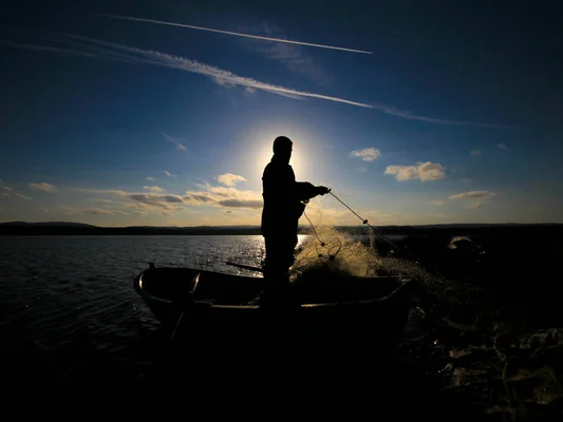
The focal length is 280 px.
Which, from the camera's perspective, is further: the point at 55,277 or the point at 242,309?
the point at 55,277

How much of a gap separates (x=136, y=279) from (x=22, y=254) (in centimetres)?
4580

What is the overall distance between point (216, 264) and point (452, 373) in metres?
26.8

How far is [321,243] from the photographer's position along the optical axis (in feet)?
36.7

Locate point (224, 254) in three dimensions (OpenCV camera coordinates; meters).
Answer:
(-9.80, 7.51, 47.53)

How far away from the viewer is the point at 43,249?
166 feet

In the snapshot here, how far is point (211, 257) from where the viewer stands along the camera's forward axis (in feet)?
129

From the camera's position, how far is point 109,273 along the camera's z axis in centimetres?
2299

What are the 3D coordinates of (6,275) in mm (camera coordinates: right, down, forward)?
(-21888, 5171, 21253)

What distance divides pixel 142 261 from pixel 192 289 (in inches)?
1201

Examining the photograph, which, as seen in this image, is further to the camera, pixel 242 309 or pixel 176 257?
pixel 176 257

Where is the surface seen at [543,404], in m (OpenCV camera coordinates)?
(4.70, 3.48, 5.25)

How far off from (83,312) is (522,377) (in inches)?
598

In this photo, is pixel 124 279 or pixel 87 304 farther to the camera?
pixel 124 279

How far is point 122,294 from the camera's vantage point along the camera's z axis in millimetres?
15662

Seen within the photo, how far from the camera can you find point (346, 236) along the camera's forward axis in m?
14.0

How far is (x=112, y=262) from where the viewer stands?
31726mm

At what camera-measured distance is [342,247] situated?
461 inches

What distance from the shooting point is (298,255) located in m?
12.1

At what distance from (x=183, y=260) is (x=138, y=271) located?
34.2 ft

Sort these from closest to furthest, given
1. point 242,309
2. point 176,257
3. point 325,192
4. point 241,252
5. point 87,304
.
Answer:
point 242,309
point 325,192
point 87,304
point 176,257
point 241,252

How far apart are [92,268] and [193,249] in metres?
31.3

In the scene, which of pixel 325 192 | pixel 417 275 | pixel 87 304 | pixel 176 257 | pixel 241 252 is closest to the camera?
pixel 325 192
